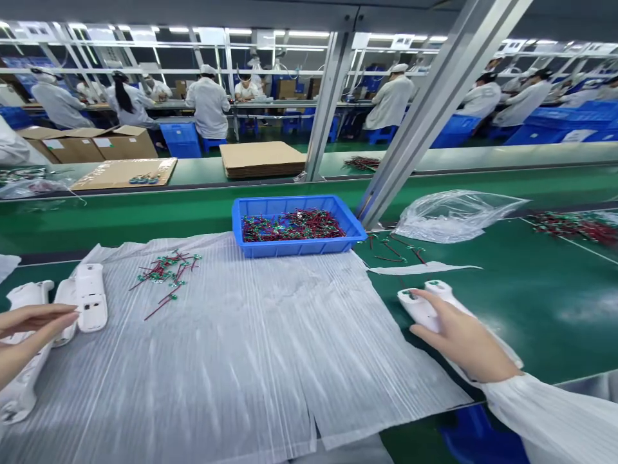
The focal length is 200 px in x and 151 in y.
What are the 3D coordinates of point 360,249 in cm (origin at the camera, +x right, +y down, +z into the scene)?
(10.2, 4.8, 46.8)

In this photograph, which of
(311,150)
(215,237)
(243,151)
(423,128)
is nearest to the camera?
(423,128)

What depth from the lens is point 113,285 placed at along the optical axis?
0.954 ft

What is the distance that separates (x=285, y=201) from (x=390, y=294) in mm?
314

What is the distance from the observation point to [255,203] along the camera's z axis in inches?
17.74

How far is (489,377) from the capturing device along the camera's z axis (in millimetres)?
263

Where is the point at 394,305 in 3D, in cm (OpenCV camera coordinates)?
(13.2, 15.6, 37.1)

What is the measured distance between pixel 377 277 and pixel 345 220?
0.158 metres

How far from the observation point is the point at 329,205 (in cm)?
51.4

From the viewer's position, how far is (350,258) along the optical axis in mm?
437

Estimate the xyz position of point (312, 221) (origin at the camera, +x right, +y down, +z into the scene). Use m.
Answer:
(0.004, -0.033, 0.484)

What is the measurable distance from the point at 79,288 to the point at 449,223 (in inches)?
29.53

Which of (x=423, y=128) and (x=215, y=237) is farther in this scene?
(x=215, y=237)

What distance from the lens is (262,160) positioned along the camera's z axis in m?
0.754

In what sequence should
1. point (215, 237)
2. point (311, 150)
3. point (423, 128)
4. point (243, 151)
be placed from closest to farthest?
1. point (423, 128)
2. point (215, 237)
3. point (311, 150)
4. point (243, 151)

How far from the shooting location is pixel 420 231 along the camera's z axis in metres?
0.542

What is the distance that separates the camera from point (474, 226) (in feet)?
1.669

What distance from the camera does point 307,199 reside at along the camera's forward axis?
0.491 m

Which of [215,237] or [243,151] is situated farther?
[243,151]

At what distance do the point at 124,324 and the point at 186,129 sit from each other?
2935 mm

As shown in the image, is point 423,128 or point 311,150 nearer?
point 423,128

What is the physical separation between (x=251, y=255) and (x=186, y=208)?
0.601m

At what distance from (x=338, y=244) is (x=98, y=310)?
1.392 ft
